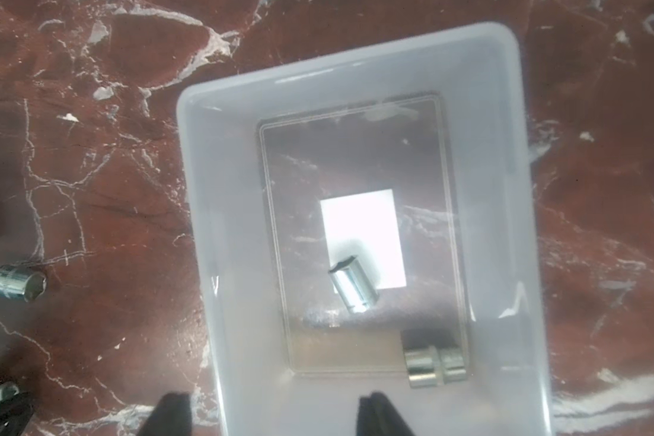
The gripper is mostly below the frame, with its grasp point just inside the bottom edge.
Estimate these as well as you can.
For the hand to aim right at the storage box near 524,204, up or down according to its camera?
up

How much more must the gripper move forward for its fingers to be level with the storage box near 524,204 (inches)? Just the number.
1.7

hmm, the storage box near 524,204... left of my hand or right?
right

